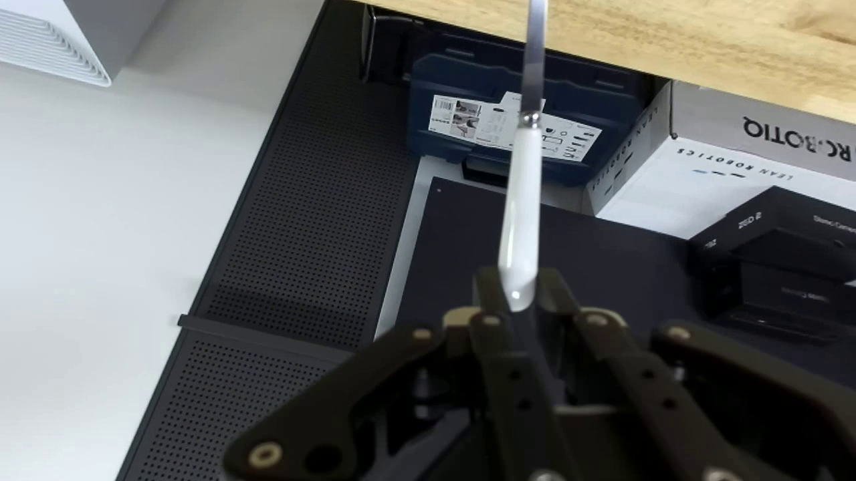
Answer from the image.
How much jaw opening does the white handle at 518,242 require in centimetres? Roughly is fine.
Answer: 1 cm
